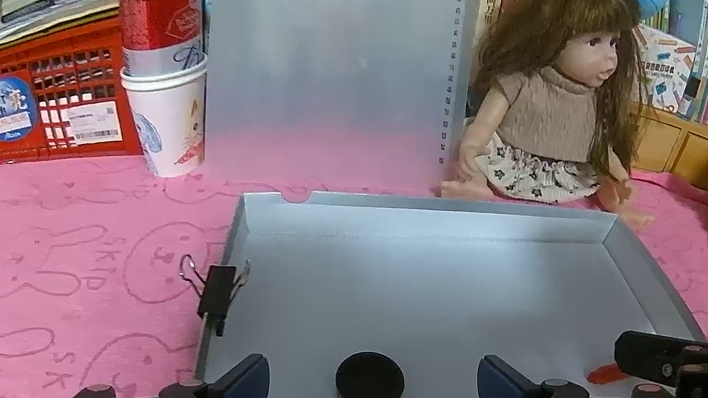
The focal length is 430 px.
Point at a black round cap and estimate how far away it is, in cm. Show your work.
Pixel: (370, 378)
Endpoints: (335, 385), (404, 385)
Size in the image = 404 - 335 = 69 px
Real size ≈ 3.4 cm
Depth = focal length * real size / size in the image = 430 * 3.4 / 69 = 21.2 cm
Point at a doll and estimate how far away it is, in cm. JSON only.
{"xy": [553, 129], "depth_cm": 35.3}
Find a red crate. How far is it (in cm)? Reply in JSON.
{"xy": [72, 65], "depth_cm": 29.8}
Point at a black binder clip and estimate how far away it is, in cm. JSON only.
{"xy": [218, 288], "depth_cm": 20.7}
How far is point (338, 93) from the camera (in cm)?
33.5
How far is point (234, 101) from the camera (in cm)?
32.5
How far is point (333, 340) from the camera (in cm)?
23.1
